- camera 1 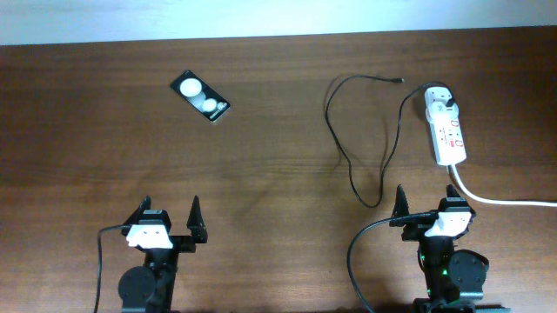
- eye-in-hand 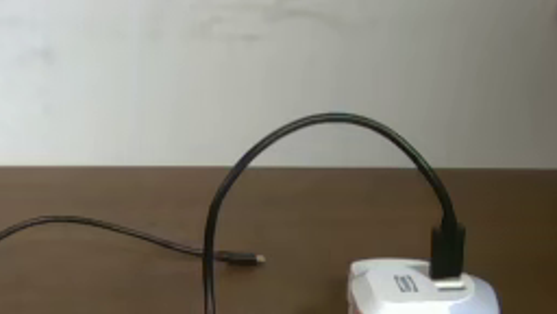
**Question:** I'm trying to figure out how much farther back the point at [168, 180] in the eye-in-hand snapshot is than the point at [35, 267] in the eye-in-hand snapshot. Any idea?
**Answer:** Approximately 5.6in.

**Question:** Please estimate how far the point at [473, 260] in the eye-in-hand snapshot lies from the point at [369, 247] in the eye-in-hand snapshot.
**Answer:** About 2.8in, straight-line.

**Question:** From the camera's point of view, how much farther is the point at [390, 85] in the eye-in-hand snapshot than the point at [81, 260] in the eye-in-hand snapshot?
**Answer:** That's about 6.2in.

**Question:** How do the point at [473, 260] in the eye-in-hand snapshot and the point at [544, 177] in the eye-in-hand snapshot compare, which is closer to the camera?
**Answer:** The nearer one is the point at [473, 260] in the eye-in-hand snapshot.

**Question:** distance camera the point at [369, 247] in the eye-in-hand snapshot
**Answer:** It's about 20.3in away.

